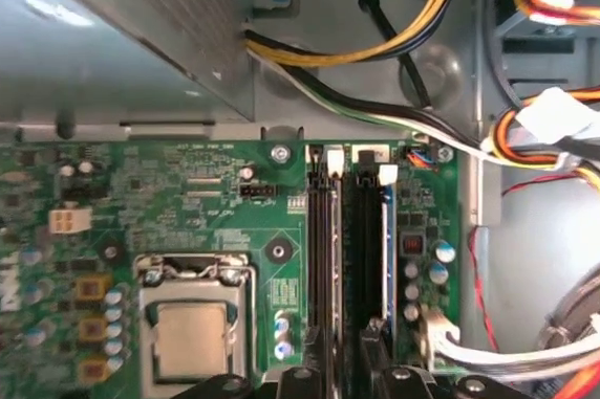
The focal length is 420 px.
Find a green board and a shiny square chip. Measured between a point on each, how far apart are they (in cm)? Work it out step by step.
Green board: at (194, 207), depth ≈ 18.6 cm
Shiny square chip: at (188, 332), depth ≈ 18.2 cm
Difference across the image ≈ 5.5 cm
Depth difference = 18.6 - 18.2 = 0.4 cm
Total distance = sqrt(difference across the image^2 + depth difference^2) = sqrt(5.5^2 + 0.4^2) = 5.5 cm
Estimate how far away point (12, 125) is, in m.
0.187
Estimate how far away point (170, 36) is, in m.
0.084
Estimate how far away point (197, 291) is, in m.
0.182
